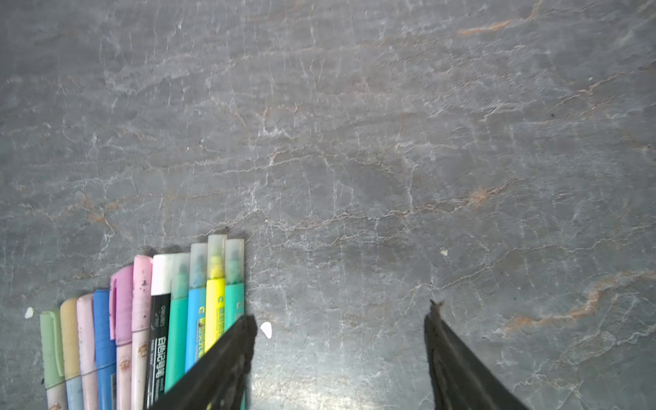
**Question:** left/right distance from the fingertips to the thick teal pen at [176, 347]
I need it in centimetres. Count right as positive.
**Answer:** -12.7

**Question:** Left or right: where is the yellow highlighter at [215, 312] relative to the jaws?
**Answer:** left

**Question:** whats the distance to the small white scrap at [265, 326] from the gripper fingers
I need it in centimetres.
**Answer:** 12.9

**Question:** Forward gap along the gripper's pointing direction between gripper tips and the thick teal pen at [176, 347] (centimetres)?
**Answer:** 5.5

